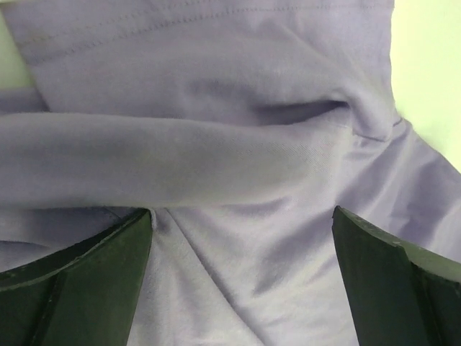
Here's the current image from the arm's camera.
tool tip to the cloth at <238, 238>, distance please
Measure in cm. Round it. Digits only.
2

